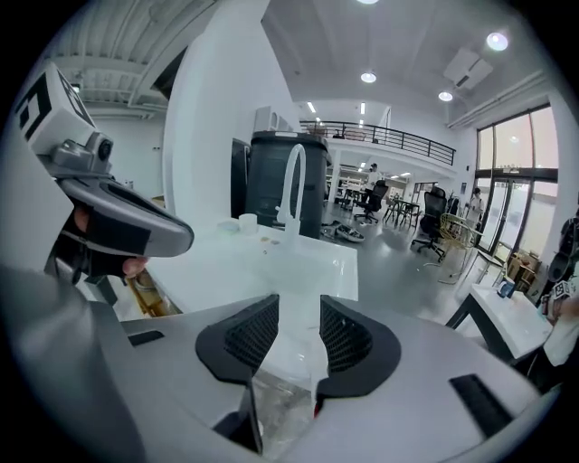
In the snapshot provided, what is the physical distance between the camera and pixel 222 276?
0.473 meters

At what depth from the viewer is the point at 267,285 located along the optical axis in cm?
51.7

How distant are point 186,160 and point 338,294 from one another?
2.407ft

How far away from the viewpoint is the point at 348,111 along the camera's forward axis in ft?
13.320

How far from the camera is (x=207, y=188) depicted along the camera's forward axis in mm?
556

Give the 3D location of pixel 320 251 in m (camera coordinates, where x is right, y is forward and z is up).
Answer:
(0.097, 0.506, -0.081)

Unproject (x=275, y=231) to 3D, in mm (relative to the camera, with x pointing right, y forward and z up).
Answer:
(-87, 606, -7)

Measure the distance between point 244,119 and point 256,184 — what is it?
144.8 cm

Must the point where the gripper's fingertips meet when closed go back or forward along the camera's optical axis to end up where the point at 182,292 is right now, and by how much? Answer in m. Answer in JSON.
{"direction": "forward", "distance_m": 0.215}

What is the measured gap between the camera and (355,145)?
438.9 centimetres

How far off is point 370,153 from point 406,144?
144.6 cm

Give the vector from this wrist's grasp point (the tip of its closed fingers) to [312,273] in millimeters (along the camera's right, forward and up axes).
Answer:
(71, 375, -104)

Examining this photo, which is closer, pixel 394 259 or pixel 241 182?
pixel 241 182

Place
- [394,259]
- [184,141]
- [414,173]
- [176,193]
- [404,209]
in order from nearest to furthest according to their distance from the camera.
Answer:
[184,141], [176,193], [394,259], [404,209], [414,173]

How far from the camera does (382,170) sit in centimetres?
464.0

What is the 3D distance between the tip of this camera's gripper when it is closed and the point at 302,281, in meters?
0.415

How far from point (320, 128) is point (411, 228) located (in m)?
4.826

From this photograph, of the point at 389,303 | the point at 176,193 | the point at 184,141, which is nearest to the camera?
the point at 184,141

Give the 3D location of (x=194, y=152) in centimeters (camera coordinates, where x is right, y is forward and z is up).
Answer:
(-41.2, 43.7, 31.9)

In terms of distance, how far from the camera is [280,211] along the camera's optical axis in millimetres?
272

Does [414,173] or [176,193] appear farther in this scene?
[414,173]

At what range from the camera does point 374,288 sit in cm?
108.1

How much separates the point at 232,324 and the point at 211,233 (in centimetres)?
62.4

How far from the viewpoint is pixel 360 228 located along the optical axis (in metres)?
2.578

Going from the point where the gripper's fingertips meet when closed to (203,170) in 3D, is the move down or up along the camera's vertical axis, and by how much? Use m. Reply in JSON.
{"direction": "up", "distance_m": 0.317}

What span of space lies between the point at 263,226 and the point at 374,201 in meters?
3.088

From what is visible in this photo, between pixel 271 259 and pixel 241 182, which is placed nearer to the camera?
pixel 271 259
